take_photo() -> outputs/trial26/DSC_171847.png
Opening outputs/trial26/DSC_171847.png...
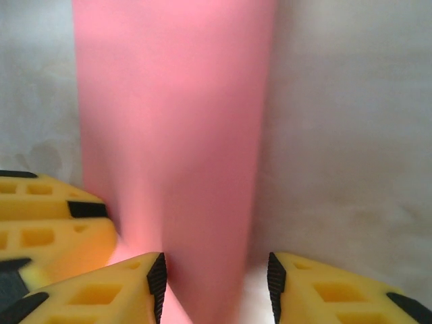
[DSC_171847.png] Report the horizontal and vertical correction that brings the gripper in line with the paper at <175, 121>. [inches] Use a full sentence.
Lining up the fingers on the paper at <175, 121> means moving them 0.6 inches to the left and 1.7 inches up.
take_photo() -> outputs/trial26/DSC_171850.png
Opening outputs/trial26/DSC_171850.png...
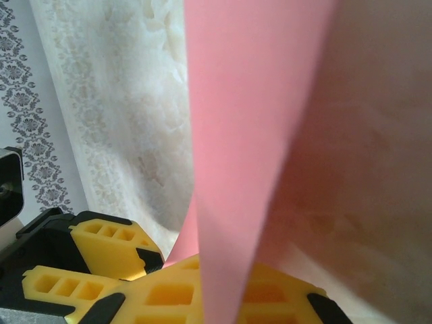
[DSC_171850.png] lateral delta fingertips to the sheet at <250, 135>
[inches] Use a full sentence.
The arm's lateral step to align the jaws with the sheet at <250, 135> is 0.5 inches to the right.
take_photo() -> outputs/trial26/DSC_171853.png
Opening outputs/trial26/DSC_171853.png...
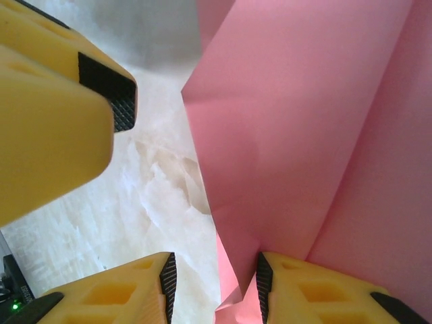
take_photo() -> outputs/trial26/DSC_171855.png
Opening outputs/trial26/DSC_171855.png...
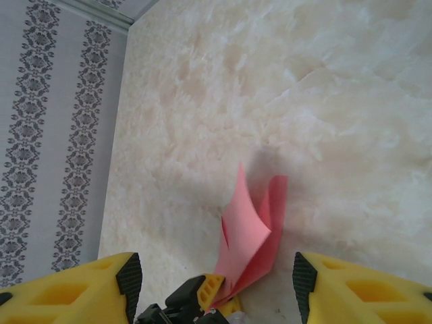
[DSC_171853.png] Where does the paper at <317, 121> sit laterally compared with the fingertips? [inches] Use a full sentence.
Seen from the wrist camera, the paper at <317, 121> is offset from the fingertips by 1.1 inches to the right.
